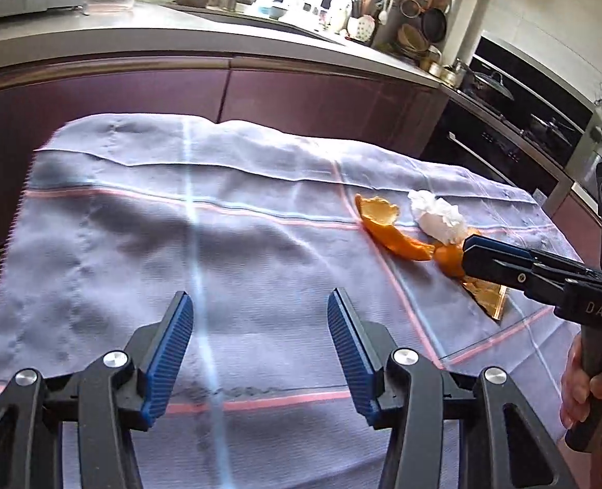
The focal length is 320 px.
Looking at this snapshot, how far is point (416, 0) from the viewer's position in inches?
62.28

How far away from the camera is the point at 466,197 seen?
1.539 feet

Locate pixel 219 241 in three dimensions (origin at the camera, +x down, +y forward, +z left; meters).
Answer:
(-0.002, 0.218, 0.056)

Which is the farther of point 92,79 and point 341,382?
point 92,79

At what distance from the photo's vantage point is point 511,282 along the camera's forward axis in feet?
0.526

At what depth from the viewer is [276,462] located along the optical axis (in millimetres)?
132

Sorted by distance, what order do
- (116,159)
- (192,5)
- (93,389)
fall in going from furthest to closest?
1. (192,5)
2. (116,159)
3. (93,389)

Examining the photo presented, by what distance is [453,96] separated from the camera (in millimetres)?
1454

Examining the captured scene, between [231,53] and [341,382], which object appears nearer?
[341,382]

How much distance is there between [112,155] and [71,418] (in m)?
0.238

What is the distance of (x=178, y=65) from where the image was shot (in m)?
0.457

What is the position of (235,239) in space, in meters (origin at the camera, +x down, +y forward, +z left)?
(-0.003, 0.226, 0.047)

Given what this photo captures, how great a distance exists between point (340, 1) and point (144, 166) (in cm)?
174.0

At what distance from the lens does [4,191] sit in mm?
347

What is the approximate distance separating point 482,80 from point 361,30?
740 mm

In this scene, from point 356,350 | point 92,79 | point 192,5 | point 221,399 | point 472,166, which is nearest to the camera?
point 356,350

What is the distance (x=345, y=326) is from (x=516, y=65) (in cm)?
223.6

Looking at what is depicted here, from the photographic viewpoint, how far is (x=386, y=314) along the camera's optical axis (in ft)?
0.774

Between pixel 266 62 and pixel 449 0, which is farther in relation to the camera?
pixel 449 0

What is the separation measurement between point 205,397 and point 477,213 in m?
0.464

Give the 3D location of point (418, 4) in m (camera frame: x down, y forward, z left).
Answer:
(-1.561, 1.597, -0.860)

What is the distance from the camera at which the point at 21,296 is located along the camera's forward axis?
0.130 m

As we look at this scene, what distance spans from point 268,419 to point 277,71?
0.687 meters
